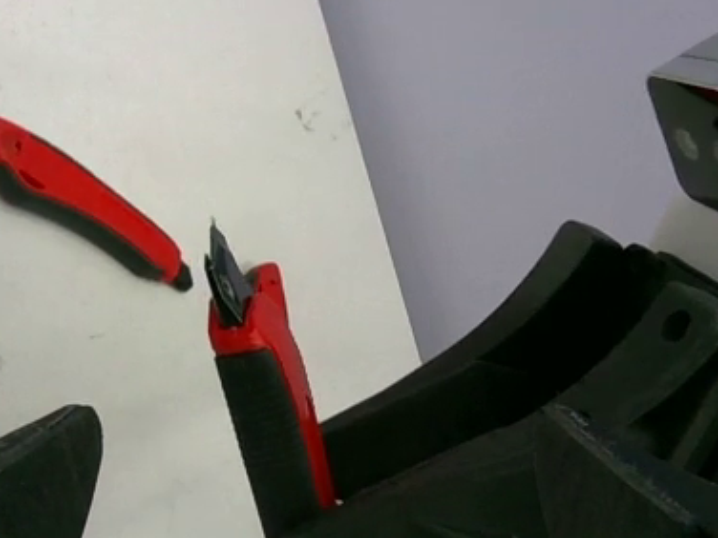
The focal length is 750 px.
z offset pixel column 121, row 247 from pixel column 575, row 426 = 323 millimetres
